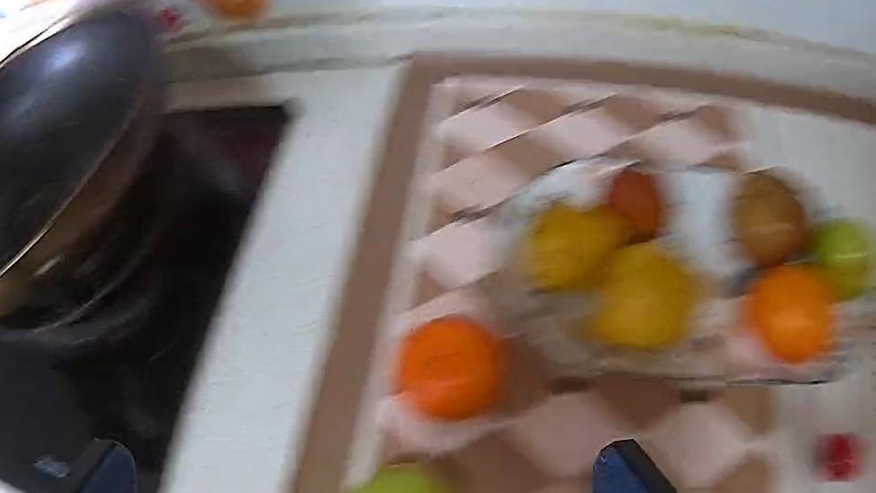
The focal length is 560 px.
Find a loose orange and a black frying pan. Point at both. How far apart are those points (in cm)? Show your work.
Loose orange: at (450, 368), depth ≈ 30.9 cm
Black frying pan: at (28, 157), depth ≈ 46.8 cm
Gap across the image ≈ 40.8 cm
Depth gap = 46.8 - 30.9 = 15.9 cm
Straight-line distance = √(gap across the image² + depth gap²) = √(40.8² + 15.9²) = 43.8 cm
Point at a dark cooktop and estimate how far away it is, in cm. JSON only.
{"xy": [138, 318], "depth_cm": 42.6}
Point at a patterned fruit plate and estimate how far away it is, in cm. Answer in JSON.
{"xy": [808, 368], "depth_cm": 27.2}
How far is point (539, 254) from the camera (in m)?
0.316
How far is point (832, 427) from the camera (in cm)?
26.2
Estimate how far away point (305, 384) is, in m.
0.370
